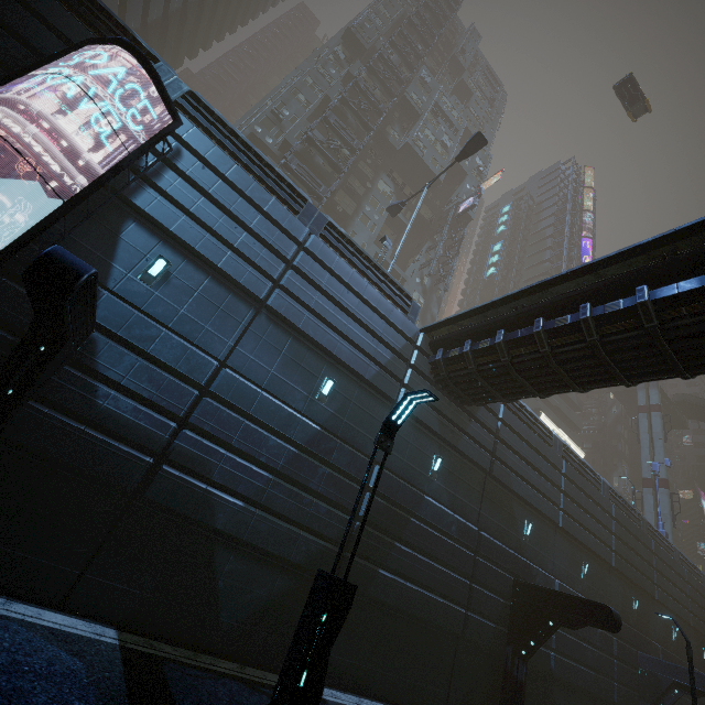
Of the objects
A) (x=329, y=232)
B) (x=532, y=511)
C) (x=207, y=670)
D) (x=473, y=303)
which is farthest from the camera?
(x=473, y=303)

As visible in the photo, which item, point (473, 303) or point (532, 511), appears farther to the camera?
point (473, 303)

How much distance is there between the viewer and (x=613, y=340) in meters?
9.73

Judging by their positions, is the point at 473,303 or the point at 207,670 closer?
the point at 207,670

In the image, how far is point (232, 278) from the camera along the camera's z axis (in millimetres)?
10508

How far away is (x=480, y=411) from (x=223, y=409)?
11.5 metres

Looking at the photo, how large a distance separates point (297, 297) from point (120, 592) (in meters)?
8.68

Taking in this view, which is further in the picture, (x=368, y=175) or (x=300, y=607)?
(x=368, y=175)

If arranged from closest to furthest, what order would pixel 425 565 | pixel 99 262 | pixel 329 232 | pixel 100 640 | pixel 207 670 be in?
1. pixel 100 640
2. pixel 207 670
3. pixel 99 262
4. pixel 425 565
5. pixel 329 232

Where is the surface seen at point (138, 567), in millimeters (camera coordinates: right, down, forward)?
(-4741, 4766, 7801)

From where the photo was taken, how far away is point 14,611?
618 centimetres

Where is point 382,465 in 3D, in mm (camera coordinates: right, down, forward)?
(542, 2021, 6309)

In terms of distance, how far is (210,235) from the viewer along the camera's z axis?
34.3ft

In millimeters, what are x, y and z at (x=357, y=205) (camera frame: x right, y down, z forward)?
(502, -14901, 35719)

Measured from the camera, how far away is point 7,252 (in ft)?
23.8

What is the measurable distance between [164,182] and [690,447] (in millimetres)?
101871

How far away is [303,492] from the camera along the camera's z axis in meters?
10.3

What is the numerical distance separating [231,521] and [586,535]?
63.9 ft

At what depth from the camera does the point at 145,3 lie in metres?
29.9

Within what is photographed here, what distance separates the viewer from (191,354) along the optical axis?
9.30 metres

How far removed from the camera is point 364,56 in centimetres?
4322

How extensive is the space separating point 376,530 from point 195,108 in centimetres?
1511

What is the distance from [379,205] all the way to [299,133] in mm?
10601
